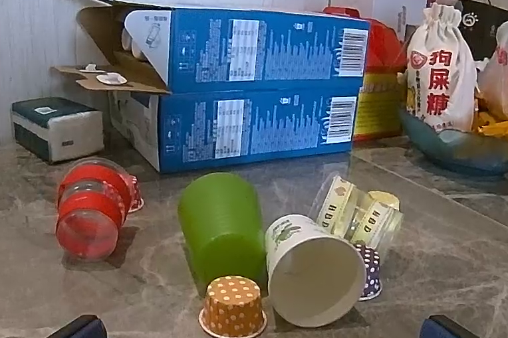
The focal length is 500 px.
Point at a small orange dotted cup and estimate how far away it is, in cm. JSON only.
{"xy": [230, 315], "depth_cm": 33.3}
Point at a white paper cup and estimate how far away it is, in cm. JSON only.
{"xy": [315, 270], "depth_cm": 34.1}
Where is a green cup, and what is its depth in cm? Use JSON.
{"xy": [219, 213], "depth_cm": 39.0}
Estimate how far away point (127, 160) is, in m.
0.649
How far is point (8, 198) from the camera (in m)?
0.521
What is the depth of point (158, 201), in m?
0.540
